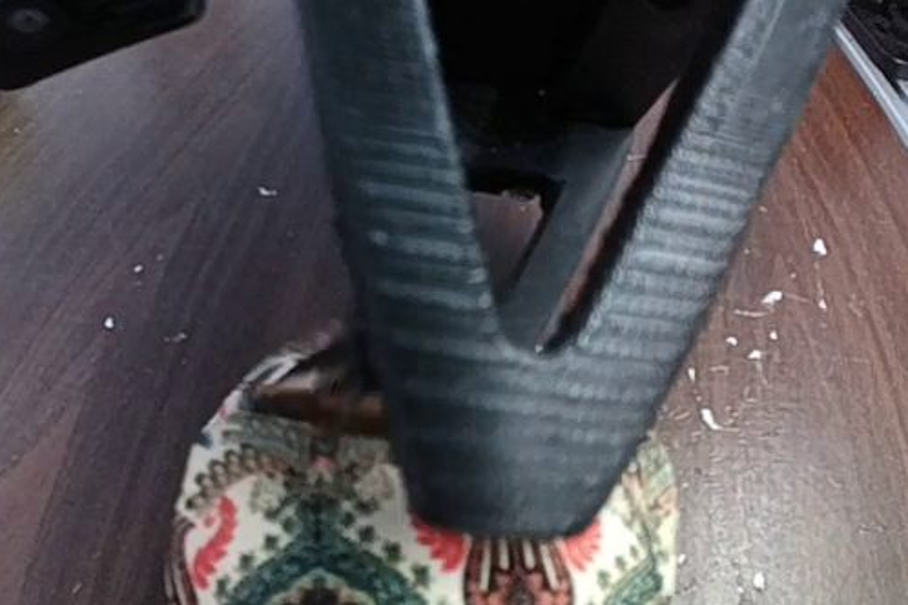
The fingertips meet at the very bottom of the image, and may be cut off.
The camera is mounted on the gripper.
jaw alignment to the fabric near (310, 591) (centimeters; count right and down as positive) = (-1.3, -3.7)
